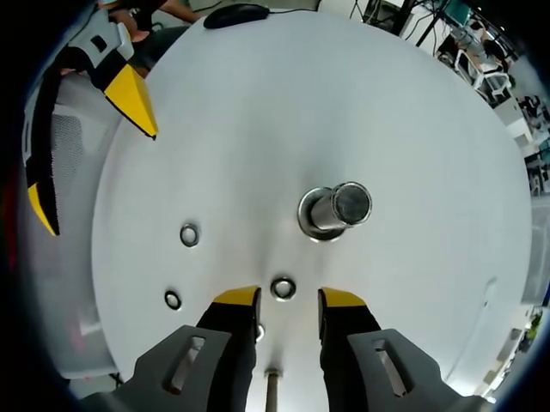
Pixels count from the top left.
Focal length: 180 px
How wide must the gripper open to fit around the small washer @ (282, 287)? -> 19 mm
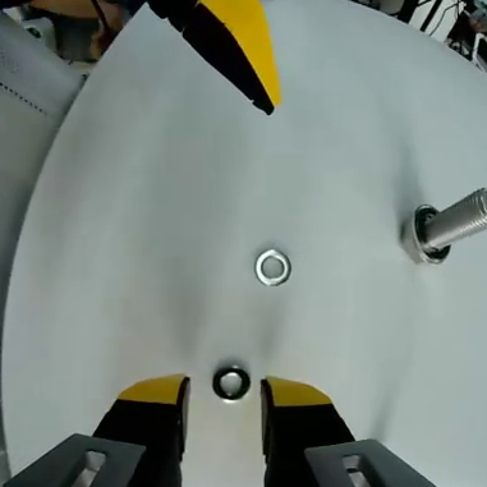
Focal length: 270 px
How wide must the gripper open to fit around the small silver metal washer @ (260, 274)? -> 18 mm
